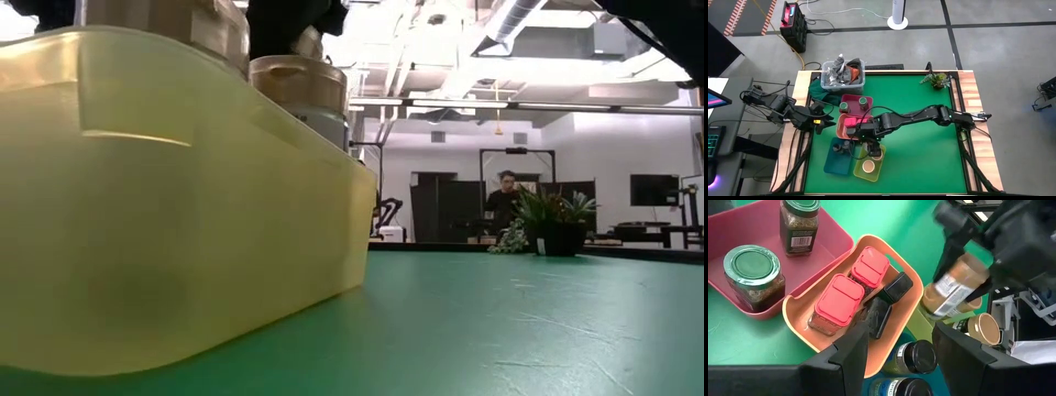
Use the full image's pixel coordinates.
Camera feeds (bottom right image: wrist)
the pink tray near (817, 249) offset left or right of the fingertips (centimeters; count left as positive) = 13.4
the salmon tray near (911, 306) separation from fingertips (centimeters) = 19.2
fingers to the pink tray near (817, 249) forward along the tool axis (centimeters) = 24.0
